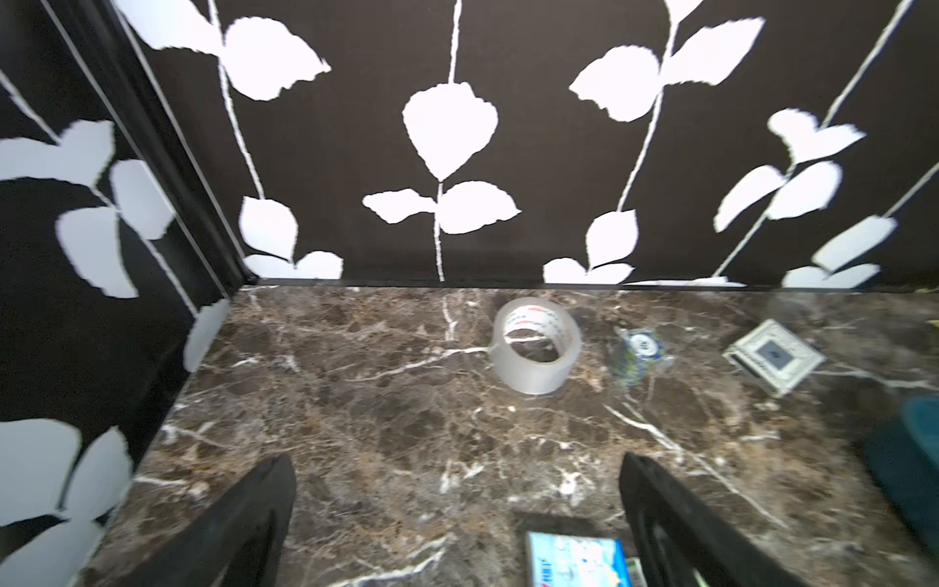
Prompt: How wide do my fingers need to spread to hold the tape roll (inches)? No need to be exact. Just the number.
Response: 4

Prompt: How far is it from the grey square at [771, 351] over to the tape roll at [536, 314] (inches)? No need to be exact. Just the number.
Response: 11

